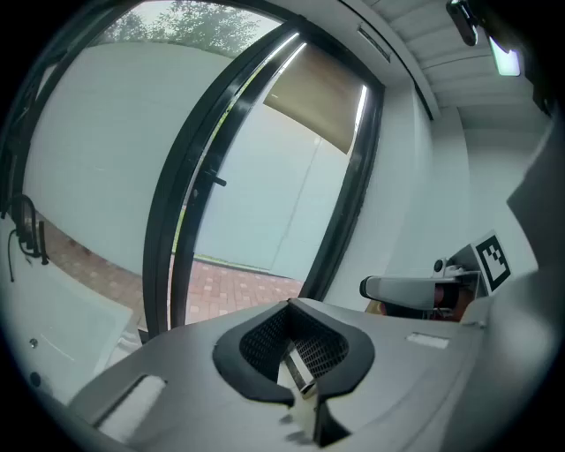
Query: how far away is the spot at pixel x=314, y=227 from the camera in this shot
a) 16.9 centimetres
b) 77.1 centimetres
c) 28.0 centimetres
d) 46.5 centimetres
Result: b) 77.1 centimetres
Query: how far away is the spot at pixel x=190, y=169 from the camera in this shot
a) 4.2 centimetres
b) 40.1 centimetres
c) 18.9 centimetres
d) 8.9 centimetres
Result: b) 40.1 centimetres
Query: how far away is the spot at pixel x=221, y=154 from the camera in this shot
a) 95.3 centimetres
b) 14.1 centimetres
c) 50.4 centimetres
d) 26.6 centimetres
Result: c) 50.4 centimetres
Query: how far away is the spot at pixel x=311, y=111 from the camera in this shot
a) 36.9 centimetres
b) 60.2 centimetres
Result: b) 60.2 centimetres
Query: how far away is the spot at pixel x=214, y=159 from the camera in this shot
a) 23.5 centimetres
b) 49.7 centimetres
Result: b) 49.7 centimetres
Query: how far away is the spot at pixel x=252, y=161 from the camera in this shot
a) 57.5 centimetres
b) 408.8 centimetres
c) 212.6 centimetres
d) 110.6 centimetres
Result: a) 57.5 centimetres
